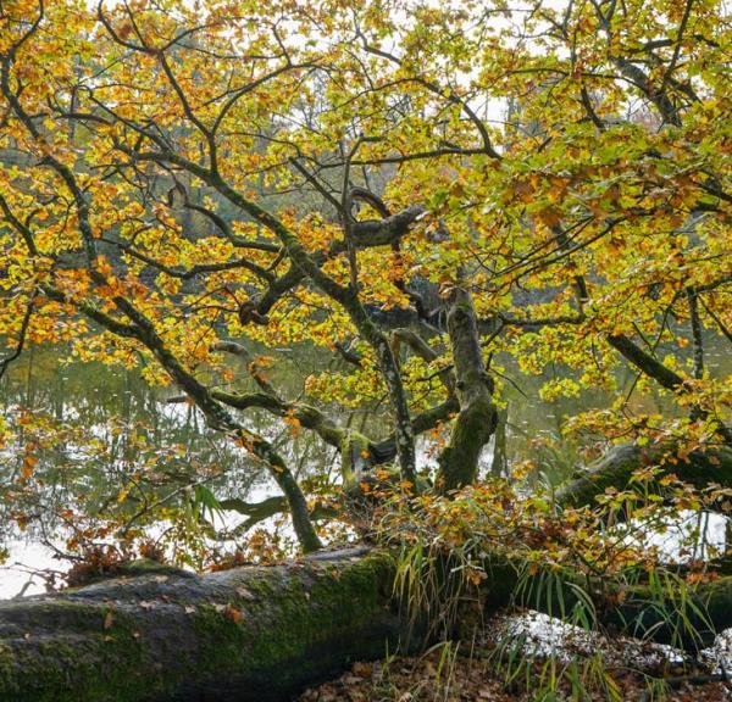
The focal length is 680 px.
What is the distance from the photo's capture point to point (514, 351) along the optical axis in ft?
38.2

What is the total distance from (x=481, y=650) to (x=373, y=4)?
6617 millimetres

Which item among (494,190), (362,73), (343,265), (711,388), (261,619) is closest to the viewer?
(494,190)

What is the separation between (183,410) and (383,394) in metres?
8.84

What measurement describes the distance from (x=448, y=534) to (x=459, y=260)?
1927 millimetres

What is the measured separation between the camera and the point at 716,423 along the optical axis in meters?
5.52

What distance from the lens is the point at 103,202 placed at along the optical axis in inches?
316

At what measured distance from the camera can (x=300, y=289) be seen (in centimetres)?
1076

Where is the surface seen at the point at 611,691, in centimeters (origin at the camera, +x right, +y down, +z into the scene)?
(150, 208, 416)

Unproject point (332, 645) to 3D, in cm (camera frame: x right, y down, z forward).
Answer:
(-23, 201, 464)

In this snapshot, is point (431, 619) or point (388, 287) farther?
point (388, 287)

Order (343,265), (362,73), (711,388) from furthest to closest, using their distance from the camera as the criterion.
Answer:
(343,265)
(362,73)
(711,388)

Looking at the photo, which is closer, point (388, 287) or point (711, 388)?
point (711, 388)

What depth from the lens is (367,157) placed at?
8.75m

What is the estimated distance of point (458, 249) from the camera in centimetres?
440

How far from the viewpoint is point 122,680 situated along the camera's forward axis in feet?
11.6

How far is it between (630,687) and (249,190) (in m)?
8.91

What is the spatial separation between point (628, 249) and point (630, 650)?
377 centimetres

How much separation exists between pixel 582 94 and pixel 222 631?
6.28 metres

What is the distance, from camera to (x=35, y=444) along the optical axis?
23.9ft

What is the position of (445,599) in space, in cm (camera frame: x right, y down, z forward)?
(60, 185, 508)

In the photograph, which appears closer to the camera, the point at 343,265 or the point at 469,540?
the point at 469,540

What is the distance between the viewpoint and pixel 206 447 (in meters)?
15.3
